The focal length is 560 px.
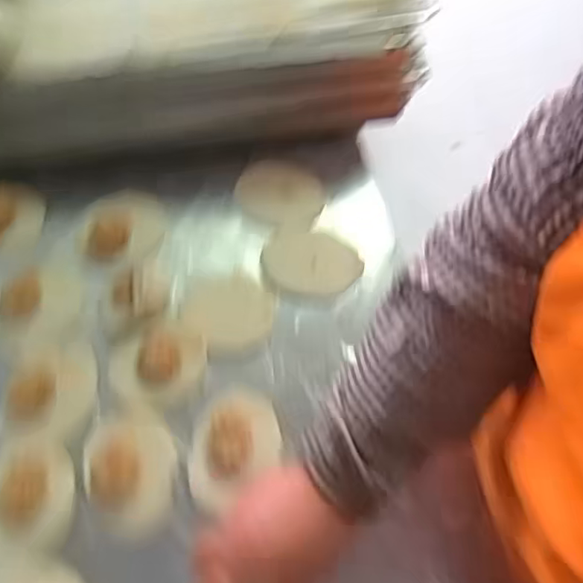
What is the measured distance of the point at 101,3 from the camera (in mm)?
513

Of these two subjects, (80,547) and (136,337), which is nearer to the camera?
(80,547)

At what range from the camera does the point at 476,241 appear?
0.342m

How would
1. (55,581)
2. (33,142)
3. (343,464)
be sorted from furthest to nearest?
(33,142) → (55,581) → (343,464)

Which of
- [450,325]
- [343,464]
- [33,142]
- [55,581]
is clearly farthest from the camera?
[33,142]

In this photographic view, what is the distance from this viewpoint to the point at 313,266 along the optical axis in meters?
0.570

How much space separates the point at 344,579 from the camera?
0.466m

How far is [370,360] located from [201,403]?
198 mm

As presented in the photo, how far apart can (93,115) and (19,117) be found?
0.075 m

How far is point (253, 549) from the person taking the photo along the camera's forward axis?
1.373 feet

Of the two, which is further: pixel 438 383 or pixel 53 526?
pixel 53 526

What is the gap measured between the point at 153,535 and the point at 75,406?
0.128 m

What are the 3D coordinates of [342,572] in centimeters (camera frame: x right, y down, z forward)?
(3.5, 21.0, 46.6)

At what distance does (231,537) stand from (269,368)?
154mm

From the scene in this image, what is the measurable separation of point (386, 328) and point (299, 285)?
0.603 ft

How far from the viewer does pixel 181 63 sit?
1.678 ft

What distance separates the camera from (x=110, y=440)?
501mm

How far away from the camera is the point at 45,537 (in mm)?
474

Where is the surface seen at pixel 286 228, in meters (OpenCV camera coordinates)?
(-0.007, -0.068, 0.596)

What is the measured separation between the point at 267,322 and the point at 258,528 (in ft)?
0.601

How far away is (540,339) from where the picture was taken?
30.3 cm

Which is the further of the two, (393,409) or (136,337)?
(136,337)

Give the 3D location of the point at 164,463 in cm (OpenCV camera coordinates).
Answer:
(-11.4, 14.9, 50.8)
